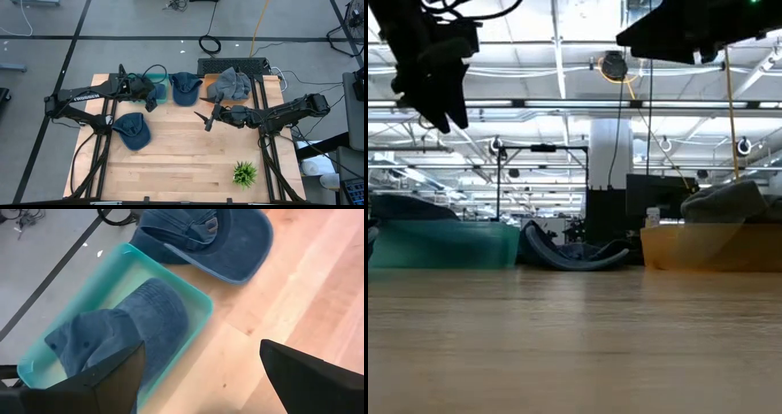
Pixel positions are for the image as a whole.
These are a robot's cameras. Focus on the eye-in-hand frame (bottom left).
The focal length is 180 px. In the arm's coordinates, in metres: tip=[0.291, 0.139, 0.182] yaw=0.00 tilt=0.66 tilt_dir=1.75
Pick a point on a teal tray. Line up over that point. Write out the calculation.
Teal tray: pixel (196, 301)
Where the gripper would land: (206, 360)
Offset right in the image ≈ -0.011 m
Offset up in the image ≈ 0.083 m
Image right, in the arm's axes = (cos(yaw), sin(yaw)) = (cos(0.00), sin(0.00)) = (1.000, 0.000)
Image up, in the arm's axes = (-sin(yaw), cos(yaw)) = (0.000, 1.000)
Move = offset right × image right + offset up × image up = -0.011 × (1.000, 0.000) + 0.083 × (0.000, 1.000) = (-0.011, 0.083) m
Target = tip + move = (0.291, 0.139) + (-0.011, 0.083) = (0.280, 0.222) m
Distance to move = √((-0.011)² + 0.083²) = 0.084 m
Lined up before moving (within 0.02 m)? 0.084 ≥ 0.02, so no
